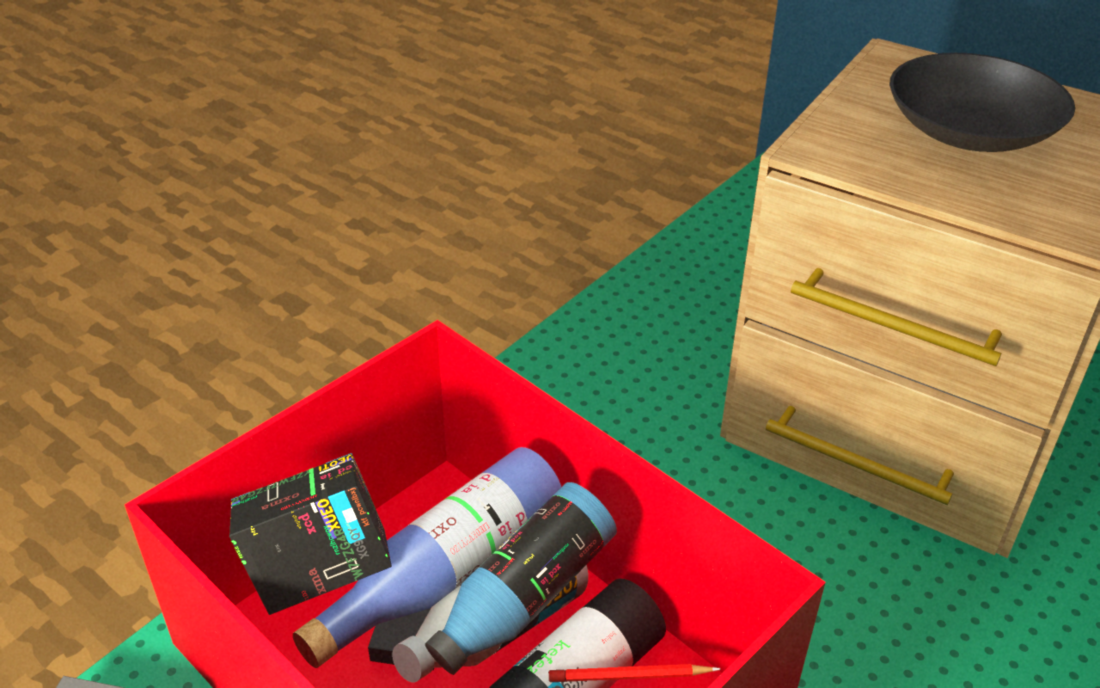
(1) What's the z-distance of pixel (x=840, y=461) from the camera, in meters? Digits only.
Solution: 1.034
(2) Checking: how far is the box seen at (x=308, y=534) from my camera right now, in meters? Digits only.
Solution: 0.790
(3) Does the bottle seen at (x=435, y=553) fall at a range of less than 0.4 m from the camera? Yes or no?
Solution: No.
